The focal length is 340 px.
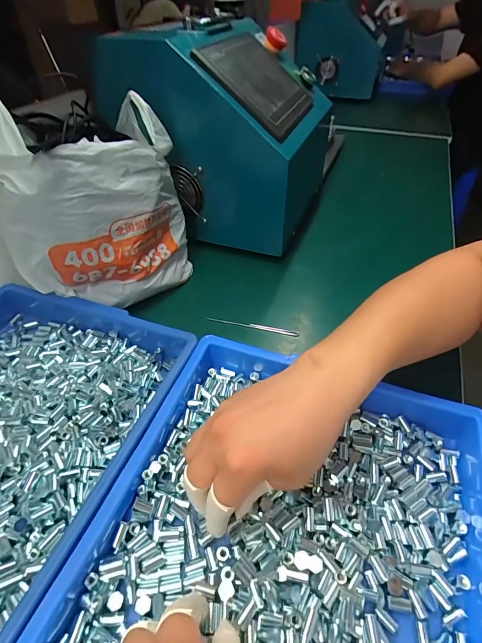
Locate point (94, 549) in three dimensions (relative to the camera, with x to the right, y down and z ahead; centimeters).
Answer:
(-11.2, 17.4, 26.2)

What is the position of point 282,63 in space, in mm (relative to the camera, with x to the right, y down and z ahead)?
(70, -433, 579)

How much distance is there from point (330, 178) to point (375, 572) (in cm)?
88.3

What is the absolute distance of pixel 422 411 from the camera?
0.333 m

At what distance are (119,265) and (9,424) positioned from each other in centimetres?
20.6

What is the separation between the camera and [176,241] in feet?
1.657

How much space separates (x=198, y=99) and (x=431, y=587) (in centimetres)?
56.2

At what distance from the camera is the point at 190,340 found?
386 mm

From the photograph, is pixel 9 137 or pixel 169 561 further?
pixel 9 137

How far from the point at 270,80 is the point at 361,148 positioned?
52.2 cm

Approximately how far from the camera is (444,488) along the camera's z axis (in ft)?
0.982

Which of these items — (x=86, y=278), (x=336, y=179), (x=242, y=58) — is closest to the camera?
(x=86, y=278)

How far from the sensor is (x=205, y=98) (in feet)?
1.458

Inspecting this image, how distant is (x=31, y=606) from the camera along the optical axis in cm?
23.4

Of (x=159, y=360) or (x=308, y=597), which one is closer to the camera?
(x=308, y=597)

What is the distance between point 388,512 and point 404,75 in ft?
5.409

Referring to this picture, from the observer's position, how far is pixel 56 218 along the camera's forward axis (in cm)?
35.7

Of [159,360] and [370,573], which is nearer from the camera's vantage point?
[370,573]

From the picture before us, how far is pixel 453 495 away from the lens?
0.961 feet

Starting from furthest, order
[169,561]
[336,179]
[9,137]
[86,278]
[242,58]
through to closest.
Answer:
[336,179] > [242,58] > [86,278] > [9,137] > [169,561]

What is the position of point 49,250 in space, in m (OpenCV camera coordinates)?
(-0.212, -0.078, 0.380)

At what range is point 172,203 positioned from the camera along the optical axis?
48.4cm

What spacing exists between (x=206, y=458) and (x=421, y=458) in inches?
8.24
